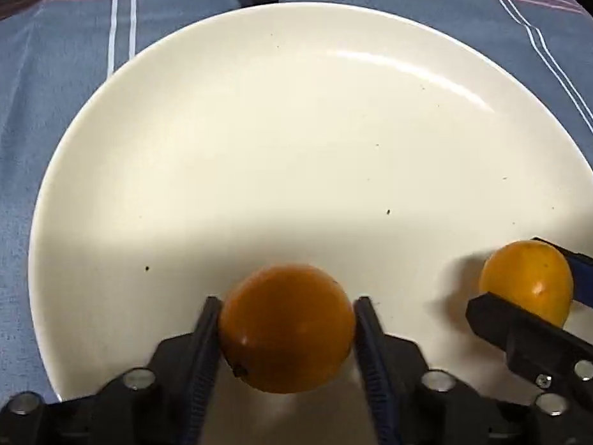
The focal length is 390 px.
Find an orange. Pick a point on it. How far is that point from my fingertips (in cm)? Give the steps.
Where the fingertips would meet: at (285, 307), depth: about 13.1 cm
Orange: at (287, 324), depth: about 9.6 cm
Ahead = object depth - fingertip depth = 9.6 - 13.1 = -3.5 cm
Right of the fingertips: about 0.1 cm
Down from the fingertips: about -0.5 cm
Total distance = sqrt(ahead^2 + right^2 + down^2) = sqrt((-3.5)^2 + 0.1^2 + (-0.5)^2) = 3.5 cm
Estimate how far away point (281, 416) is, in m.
0.12
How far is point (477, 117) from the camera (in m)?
0.19
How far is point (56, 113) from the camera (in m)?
0.17
